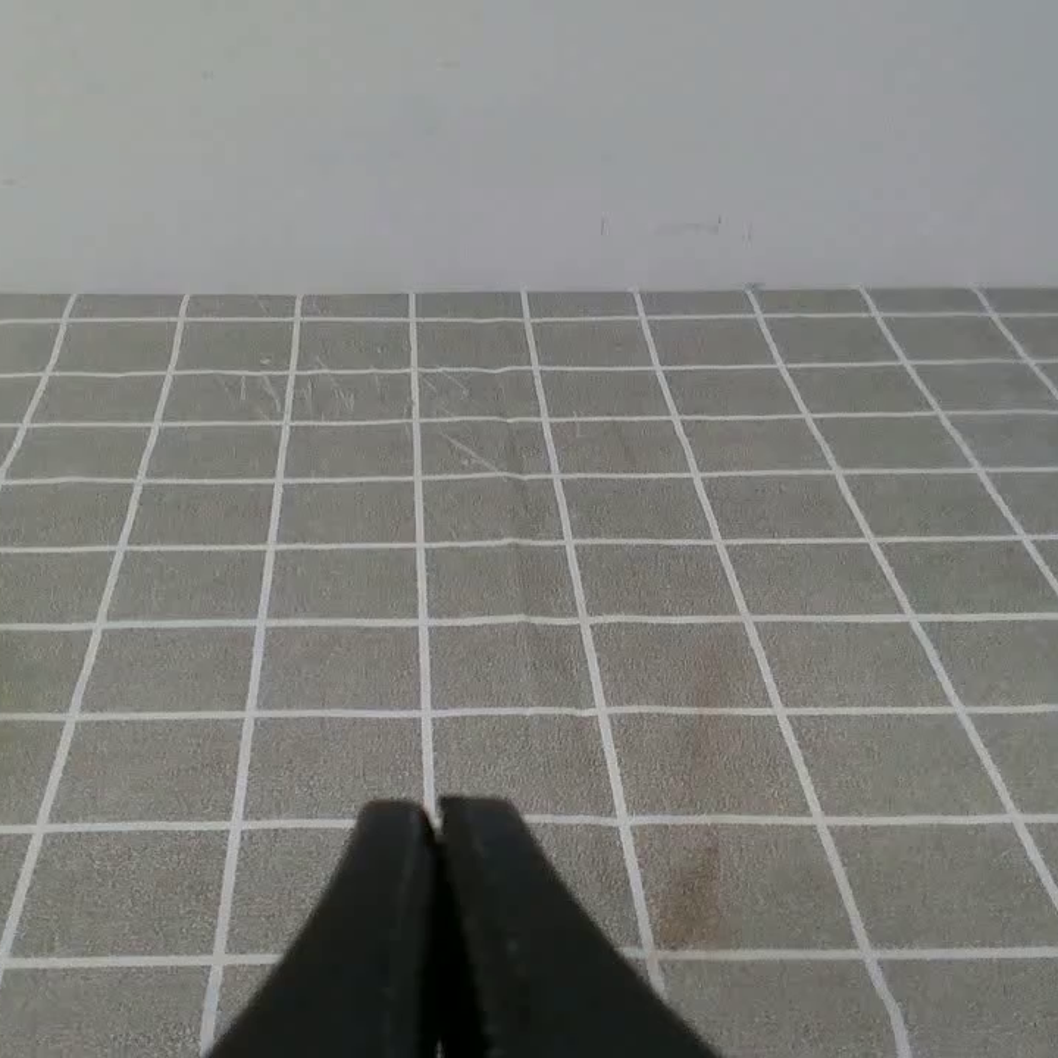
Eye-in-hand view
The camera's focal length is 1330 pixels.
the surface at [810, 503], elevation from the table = 0.0 in.
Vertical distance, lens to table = 9.6 in.
